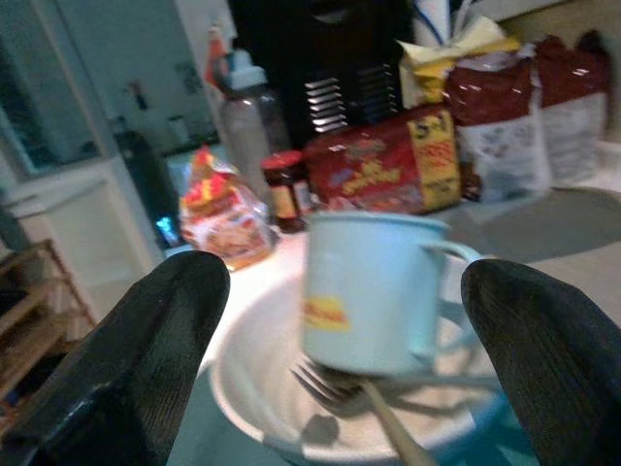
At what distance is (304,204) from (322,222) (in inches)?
13.30

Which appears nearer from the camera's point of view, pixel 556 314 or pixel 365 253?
pixel 556 314

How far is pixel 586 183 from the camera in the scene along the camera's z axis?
0.44 metres

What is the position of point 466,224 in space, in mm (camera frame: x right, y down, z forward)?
(170, -10, 440)

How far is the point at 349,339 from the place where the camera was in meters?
0.20

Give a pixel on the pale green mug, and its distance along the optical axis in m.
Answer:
[375, 285], 0.198 m

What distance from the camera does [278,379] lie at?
9.47 inches

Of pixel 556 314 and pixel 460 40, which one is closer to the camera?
pixel 556 314

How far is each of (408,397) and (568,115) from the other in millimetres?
396

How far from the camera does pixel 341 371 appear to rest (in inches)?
8.30

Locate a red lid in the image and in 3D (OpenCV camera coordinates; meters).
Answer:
(282, 160), at (-0.041, -0.099, 0.535)

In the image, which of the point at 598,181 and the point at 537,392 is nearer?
the point at 537,392

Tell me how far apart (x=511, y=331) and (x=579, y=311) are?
1.6cm

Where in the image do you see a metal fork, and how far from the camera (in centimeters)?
(353, 409), 21.8 centimeters

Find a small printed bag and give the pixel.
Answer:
(218,213)

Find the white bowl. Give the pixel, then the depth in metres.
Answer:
(252, 387), 0.222 metres

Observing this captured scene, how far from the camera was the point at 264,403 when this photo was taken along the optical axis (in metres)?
0.22

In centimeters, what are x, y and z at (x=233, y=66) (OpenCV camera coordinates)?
(-11.2, -23.4, 54.9)

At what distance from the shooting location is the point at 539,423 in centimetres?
7.2

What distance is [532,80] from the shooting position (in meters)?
0.43

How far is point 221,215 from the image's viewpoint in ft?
1.57

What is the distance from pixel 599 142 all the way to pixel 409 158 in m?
0.21
